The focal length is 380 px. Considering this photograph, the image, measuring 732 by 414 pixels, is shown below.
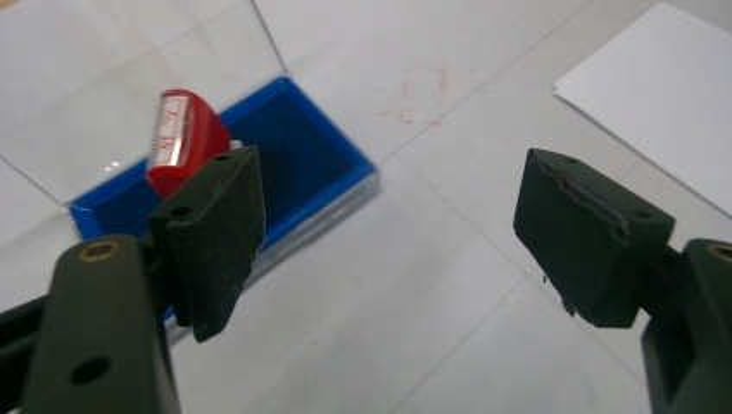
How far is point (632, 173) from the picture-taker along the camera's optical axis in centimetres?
19.3

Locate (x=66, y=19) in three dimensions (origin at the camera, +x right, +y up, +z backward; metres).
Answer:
(-0.221, 0.139, -0.276)

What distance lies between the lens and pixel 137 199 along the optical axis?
0.621ft

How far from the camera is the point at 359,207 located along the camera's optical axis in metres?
0.20

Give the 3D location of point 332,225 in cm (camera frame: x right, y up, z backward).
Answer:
(-1.6, -1.0, -19.1)

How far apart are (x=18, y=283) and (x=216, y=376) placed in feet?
0.39

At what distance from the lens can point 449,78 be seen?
0.23m

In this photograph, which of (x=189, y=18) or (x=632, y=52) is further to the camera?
(x=189, y=18)

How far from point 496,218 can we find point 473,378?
0.08 metres

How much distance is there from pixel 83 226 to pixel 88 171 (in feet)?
0.17

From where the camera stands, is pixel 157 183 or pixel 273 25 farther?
pixel 273 25

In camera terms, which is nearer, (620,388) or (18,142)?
(620,388)

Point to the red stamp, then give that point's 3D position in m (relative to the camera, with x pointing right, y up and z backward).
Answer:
(178, 137), at (-0.067, 0.025, -0.135)

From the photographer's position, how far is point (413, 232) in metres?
0.19

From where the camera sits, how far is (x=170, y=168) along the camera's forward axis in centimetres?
13.0

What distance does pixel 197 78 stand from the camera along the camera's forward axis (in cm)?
24.3

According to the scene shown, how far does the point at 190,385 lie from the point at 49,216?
0.424ft

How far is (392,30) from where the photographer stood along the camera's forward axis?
9.87 inches
